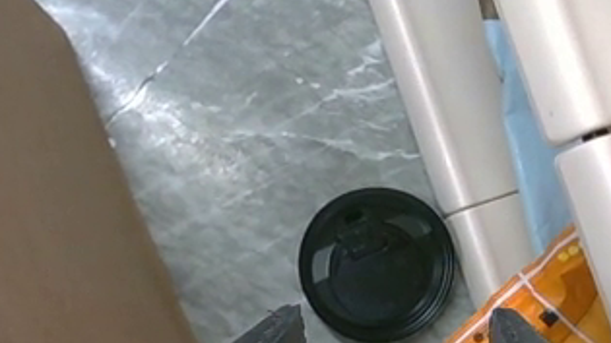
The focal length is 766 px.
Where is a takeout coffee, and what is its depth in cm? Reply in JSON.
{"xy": [379, 266], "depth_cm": 45.8}
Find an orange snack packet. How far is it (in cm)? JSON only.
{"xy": [568, 295], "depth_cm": 42.3}
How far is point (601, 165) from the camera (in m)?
0.269
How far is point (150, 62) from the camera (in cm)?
47.1
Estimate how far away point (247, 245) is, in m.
0.470
